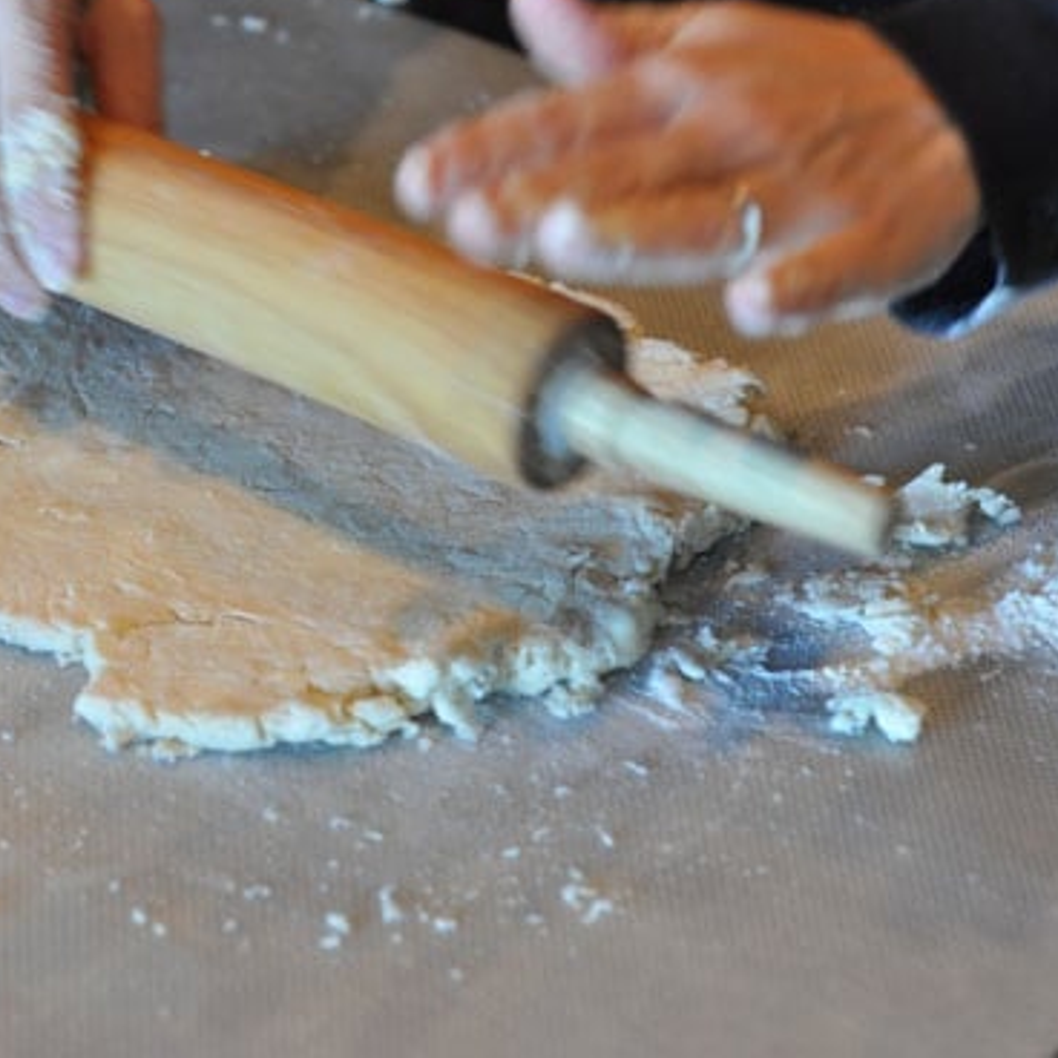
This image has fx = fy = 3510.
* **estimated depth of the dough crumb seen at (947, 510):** 1050 millimetres.
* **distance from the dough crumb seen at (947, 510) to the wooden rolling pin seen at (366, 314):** 205 millimetres.
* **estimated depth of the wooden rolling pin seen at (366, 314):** 963 millimetres.
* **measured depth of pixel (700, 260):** 928 millimetres.
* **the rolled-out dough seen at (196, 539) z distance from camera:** 1035 millimetres.
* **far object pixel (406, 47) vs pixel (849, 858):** Pixel (406, 47).
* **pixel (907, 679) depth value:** 1000 millimetres.
